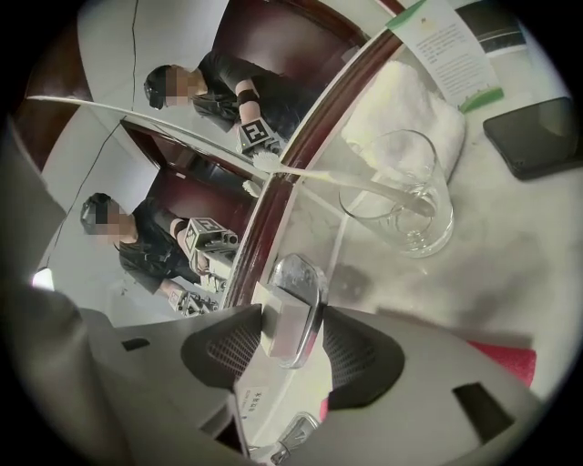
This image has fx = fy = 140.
The distance separating the spot at pixel (x=401, y=168) and the soap near (x=283, y=326) is roughly nineteen centimetres.
Between the soap near (x=283, y=326) and the dish near (x=304, y=271), the greater distance from the camera belongs to the dish.
Behind the spot at pixel (x=240, y=353), at a greater camera distance, sits the spot at pixel (x=358, y=238), by eleven centimetres.
In the real scene, the spot at pixel (x=276, y=200) and the dish near (x=304, y=271) are separated by nine centimetres, point to point.
The estimated distance from the spot at pixel (x=240, y=353) to the spot at pixel (x=376, y=161) is twenty-two centimetres.
The depth of the spot at pixel (x=251, y=218) is sixteen centimetres.
